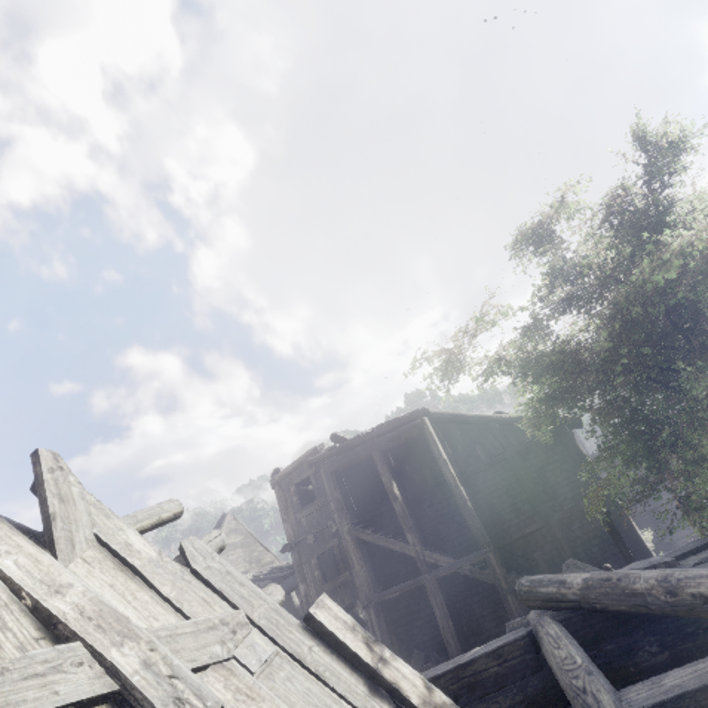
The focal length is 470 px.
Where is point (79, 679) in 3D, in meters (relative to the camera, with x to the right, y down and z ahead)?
(-1.58, 1.89, 2.98)

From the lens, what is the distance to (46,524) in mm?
3936

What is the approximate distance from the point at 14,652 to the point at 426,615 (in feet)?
61.8

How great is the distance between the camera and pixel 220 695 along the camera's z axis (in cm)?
337

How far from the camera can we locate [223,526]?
24725mm

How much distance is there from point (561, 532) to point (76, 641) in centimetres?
1901

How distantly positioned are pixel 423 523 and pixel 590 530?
21.0 ft

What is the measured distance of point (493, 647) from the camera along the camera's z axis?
633 cm

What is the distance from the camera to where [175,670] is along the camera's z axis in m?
3.29

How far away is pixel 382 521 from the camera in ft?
68.1

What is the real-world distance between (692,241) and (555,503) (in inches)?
586

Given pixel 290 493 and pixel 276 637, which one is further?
pixel 290 493

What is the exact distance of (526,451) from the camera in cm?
2009

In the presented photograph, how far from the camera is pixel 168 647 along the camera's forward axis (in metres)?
3.48

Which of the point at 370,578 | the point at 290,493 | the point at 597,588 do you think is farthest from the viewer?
the point at 290,493

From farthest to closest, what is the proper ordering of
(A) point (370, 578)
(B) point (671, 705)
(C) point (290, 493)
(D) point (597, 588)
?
(C) point (290, 493), (A) point (370, 578), (D) point (597, 588), (B) point (671, 705)

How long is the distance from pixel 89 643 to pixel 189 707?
2.41 ft

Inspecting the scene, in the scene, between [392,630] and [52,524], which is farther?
[392,630]

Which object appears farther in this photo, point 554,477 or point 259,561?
point 259,561

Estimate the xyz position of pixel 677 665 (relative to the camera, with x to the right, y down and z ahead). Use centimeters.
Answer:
(397, 381, 599)

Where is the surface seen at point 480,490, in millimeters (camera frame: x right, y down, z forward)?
(5313, 5698, 20100)

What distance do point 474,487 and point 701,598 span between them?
15.8 metres

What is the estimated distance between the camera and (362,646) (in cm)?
437
